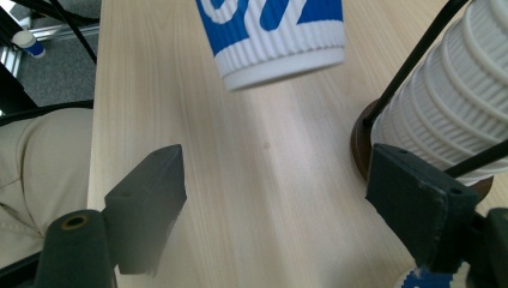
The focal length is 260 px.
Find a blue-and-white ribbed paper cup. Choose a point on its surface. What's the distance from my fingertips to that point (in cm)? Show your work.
Where the fingertips would meet: at (274, 158), depth ≈ 11.2 cm
Blue-and-white ribbed paper cup: at (277, 39), depth ≈ 9.6 cm
Forward = object depth − fingertip depth = 9.6 − 11.2 = -1.6 cm
Right of the fingertips ≈ 0.0 cm
Down from the fingertips ≈ -4.5 cm
Distance = √(forward² + right² + down²) = √((-1.6)² + 0.0² + (-4.5)²) = 4.8 cm
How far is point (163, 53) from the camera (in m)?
0.273
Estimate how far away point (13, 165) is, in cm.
29.7
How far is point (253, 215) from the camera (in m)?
0.199
